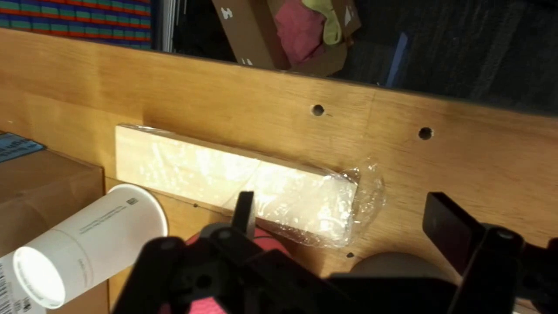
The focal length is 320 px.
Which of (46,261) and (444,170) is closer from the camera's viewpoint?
(444,170)

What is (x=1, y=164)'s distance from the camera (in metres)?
0.333

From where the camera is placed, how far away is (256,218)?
28.0 centimetres

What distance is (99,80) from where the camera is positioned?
324 millimetres

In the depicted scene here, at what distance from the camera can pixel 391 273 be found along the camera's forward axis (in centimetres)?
23.5

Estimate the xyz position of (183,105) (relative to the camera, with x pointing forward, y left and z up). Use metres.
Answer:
(0.296, 0.090, 0.049)

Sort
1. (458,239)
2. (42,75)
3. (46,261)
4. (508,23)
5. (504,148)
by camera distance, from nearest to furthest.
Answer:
(458,239) < (504,148) < (46,261) < (42,75) < (508,23)

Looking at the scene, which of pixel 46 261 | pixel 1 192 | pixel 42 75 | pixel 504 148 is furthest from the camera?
pixel 42 75

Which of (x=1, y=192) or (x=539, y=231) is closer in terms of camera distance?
(x=539, y=231)

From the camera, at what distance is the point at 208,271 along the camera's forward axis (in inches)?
4.44

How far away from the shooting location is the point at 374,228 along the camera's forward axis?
263mm

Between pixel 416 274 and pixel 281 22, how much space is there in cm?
105.9

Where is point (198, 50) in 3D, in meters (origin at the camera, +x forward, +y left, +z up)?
(1.224, 0.312, 0.413)

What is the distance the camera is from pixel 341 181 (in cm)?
24.2

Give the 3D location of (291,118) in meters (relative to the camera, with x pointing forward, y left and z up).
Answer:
(0.262, -0.009, 0.033)

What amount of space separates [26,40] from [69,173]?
15.4 cm

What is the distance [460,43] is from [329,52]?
0.424 m

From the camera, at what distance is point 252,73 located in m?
0.263

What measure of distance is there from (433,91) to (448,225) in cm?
111.7

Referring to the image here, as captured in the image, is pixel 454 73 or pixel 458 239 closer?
pixel 458 239

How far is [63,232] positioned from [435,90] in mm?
1153

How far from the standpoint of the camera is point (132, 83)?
31.0 centimetres

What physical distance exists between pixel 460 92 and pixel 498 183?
101.5cm
